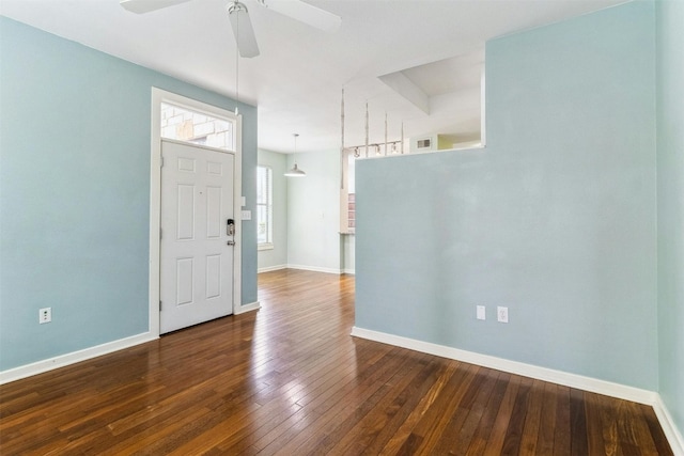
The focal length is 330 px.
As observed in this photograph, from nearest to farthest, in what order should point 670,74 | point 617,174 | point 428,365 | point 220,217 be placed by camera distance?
point 670,74 → point 617,174 → point 428,365 → point 220,217

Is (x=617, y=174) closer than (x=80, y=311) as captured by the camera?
Yes

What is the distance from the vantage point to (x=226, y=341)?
10.6 ft

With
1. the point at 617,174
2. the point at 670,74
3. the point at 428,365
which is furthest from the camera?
the point at 428,365

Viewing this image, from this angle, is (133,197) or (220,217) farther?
(220,217)

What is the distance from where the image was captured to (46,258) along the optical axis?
2.62 metres

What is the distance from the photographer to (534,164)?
253cm

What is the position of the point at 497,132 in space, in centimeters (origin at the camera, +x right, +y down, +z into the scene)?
(126, -77, 267)

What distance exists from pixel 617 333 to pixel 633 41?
1.99 meters

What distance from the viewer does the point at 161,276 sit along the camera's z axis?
3.37 meters

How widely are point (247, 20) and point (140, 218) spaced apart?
2.25 metres

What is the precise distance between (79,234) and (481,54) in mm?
4106

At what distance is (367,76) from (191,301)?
3.07 m

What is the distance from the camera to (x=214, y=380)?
2.46 meters

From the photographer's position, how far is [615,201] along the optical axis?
2.26 meters

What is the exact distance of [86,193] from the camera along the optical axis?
9.27ft

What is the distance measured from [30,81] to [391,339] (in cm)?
368

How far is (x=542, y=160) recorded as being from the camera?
2.50 m

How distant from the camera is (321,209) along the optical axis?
7.34 metres

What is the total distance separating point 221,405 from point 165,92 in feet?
9.75

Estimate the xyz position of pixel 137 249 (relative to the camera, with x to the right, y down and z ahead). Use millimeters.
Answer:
(-1971, 206, 3170)

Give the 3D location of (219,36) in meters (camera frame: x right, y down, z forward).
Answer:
(-0.98, -1.52, 2.62)

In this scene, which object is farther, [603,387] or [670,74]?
[603,387]
